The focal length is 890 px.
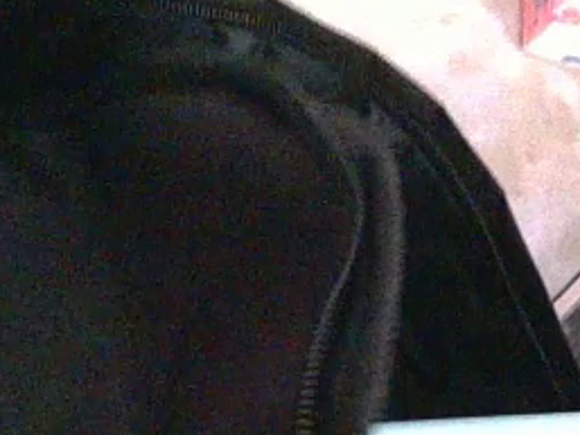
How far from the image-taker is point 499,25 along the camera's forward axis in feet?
1.320

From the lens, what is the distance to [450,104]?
0.377m

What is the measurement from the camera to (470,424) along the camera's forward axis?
6.87 inches

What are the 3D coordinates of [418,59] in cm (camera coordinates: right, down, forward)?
(5.4, -6.5, 37.7)

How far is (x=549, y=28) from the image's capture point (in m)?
0.388

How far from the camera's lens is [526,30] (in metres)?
0.400

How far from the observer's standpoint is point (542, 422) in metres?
0.178

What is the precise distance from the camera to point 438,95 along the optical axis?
0.376m

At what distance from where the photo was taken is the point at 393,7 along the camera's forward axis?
380mm

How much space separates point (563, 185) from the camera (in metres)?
0.390
